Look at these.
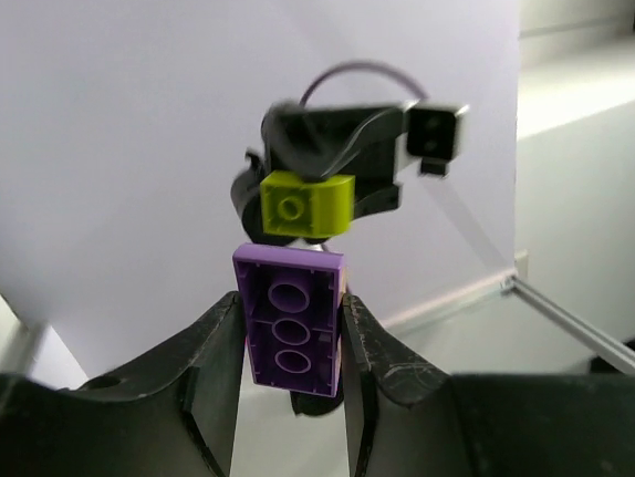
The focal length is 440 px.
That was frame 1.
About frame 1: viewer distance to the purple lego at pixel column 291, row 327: 0.145 metres
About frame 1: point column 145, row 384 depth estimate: 0.070 metres
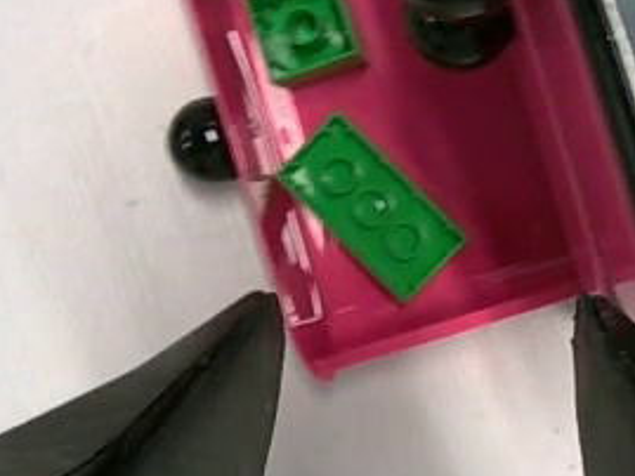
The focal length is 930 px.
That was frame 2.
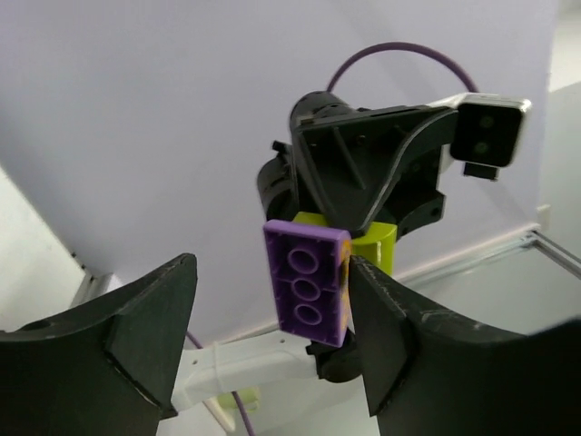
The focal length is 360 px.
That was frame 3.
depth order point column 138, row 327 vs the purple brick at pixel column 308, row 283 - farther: The purple brick at pixel column 308, row 283
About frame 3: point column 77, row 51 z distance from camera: 0.519 metres
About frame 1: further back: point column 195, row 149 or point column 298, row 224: Point column 195, row 149
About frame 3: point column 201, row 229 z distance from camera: 0.706 metres
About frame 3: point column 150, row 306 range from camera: 0.098 metres
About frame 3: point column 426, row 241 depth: 0.812 metres
